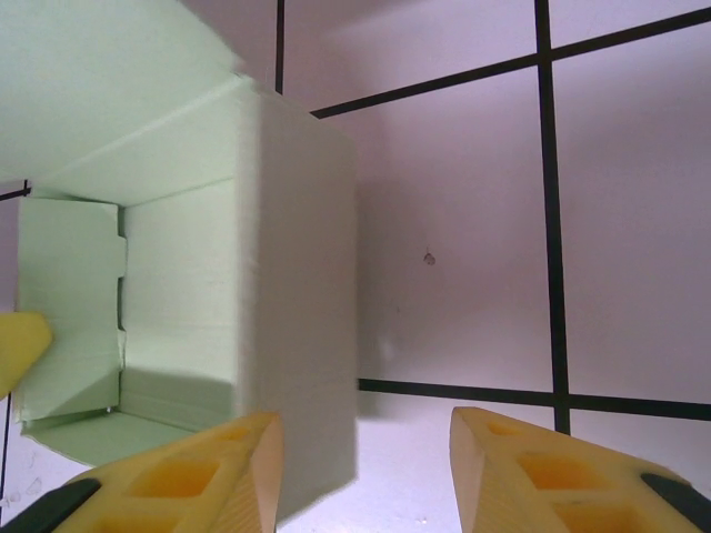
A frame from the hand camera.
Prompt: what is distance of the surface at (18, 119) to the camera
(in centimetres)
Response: Around 13.7 cm.

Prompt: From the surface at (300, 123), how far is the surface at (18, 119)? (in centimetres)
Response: About 9.3 cm apart.

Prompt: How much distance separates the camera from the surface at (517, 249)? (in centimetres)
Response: Somewhere near 12.9 cm.

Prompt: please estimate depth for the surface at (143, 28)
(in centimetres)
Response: Roughly 9.6 cm from the viewpoint.

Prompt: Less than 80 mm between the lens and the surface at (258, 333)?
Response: no

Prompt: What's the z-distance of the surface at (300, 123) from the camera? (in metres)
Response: The surface at (300, 123) sits about 0.121 m away.

